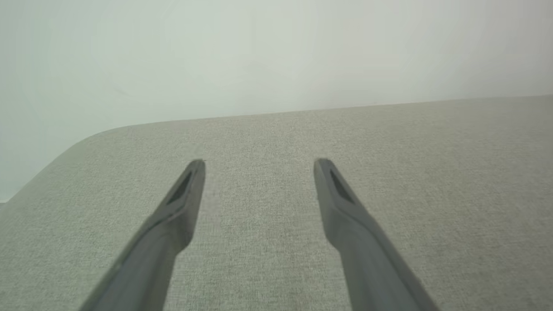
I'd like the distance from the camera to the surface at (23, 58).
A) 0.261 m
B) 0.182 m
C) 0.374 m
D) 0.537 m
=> D
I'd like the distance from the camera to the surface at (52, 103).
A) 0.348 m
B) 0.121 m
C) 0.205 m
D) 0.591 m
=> D
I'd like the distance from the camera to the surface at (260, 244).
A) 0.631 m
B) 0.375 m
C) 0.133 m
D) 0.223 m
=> D
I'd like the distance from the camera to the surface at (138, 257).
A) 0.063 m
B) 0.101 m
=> A
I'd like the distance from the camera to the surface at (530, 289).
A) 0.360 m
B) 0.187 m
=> B
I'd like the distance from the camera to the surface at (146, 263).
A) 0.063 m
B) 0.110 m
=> A
